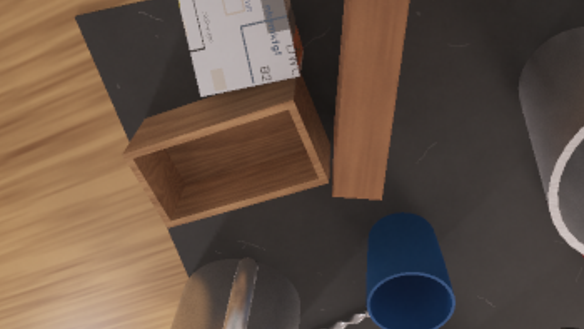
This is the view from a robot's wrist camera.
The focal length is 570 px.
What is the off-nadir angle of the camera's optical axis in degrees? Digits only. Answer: 33
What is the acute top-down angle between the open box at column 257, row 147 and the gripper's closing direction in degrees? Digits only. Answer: 21
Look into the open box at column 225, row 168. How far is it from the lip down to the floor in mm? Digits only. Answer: 30
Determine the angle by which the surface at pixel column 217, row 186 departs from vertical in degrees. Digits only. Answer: 0
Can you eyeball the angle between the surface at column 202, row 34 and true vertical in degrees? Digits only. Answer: 69
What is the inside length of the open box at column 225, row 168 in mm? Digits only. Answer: 74
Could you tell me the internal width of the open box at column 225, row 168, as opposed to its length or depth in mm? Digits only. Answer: 36
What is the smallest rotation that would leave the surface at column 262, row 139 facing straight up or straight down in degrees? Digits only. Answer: 0
